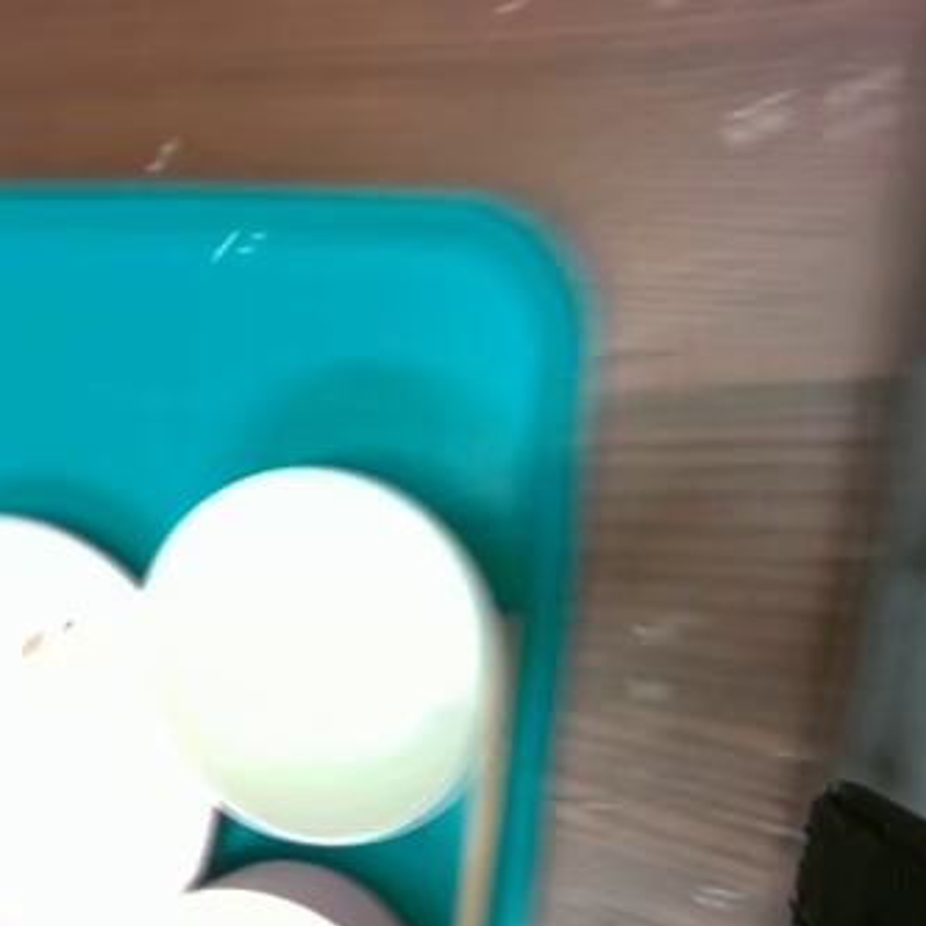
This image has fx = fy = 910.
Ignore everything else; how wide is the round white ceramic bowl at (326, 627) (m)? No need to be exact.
0.11 metres
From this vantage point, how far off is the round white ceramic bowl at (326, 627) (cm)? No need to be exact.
28 centimetres
